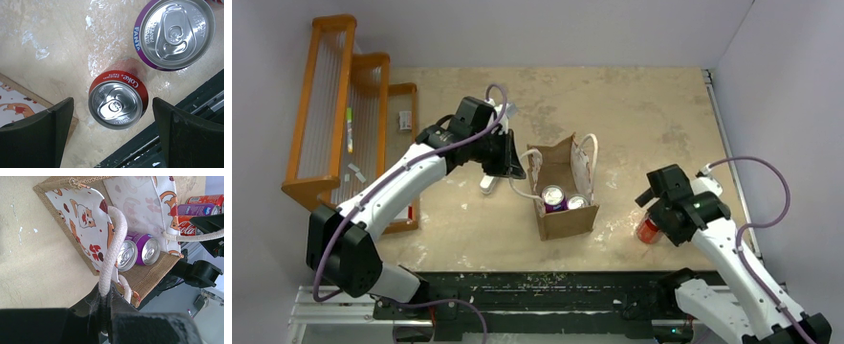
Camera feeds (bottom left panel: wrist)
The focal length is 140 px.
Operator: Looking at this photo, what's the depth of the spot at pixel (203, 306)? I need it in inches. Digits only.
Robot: 36.2
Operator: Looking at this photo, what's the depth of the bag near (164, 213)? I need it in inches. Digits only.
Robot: 9.1
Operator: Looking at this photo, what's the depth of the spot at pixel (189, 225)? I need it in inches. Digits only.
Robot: 14.0
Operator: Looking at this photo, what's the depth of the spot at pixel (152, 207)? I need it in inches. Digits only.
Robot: 9.6
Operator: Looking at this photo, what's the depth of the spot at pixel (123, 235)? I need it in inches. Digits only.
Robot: 3.9
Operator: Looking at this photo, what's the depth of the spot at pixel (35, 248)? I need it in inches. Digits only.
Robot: 9.8
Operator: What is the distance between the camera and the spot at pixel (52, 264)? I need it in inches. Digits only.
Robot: 10.8
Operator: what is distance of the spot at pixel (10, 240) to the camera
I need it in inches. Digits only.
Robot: 8.8
